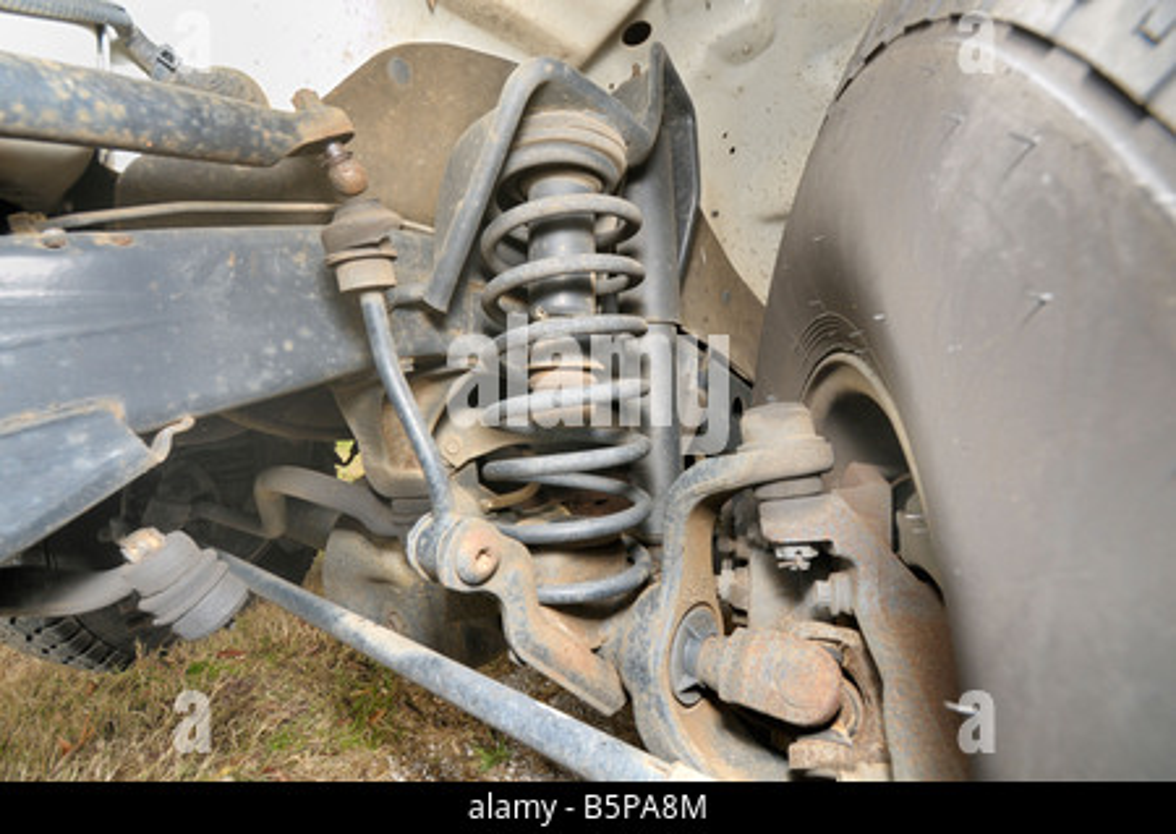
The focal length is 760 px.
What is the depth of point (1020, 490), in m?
0.328
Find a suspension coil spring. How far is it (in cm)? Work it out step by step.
Location: (565, 309)
Edges: (555, 111), (581, 602)
Size in pixels = √((581 - 555)² + (602 - 111)²) = 492 px
Actual size ≈ 38.0 cm
Distance from the camera = focal length · actual size / size in pixels = 760 · 38.0 / 492 = 58.7 cm
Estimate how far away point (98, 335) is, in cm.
46.2
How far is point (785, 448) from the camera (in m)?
0.498
